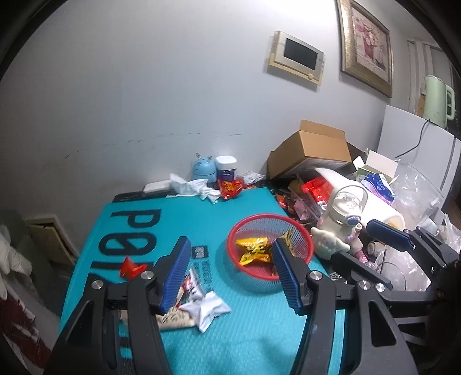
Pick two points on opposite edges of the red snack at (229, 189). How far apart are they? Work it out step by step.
Real span: about 7.6 cm
Edge pixels: (219, 189), (243, 189)
Apparent span = 243 - 219 = 24 px
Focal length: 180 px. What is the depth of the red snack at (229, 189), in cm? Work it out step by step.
Depth = focal length * real span / apparent span = 180 * 7.6 / 24 = 57.0 cm
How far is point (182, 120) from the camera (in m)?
0.542
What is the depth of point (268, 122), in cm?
61.3
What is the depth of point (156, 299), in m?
0.065
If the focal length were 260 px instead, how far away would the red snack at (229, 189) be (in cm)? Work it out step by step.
Depth = focal length * real span / apparent span = 260 * 7.6 / 24 = 82.3 cm
